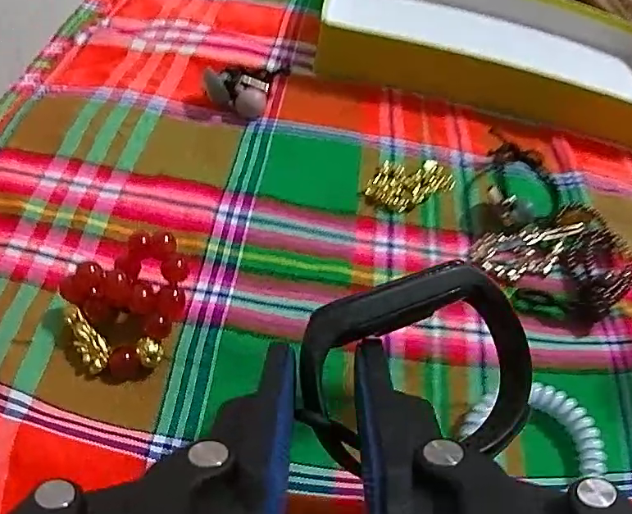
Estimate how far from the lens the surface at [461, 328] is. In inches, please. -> Close to 7.2in.
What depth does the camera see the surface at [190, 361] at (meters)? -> I'd say 0.162m.
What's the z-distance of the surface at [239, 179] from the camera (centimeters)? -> Around 21.5cm.
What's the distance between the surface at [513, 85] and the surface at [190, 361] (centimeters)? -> Looks like 22.2cm.
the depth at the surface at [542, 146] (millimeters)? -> Close to 261mm.
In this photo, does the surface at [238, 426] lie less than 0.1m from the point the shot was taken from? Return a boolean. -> True
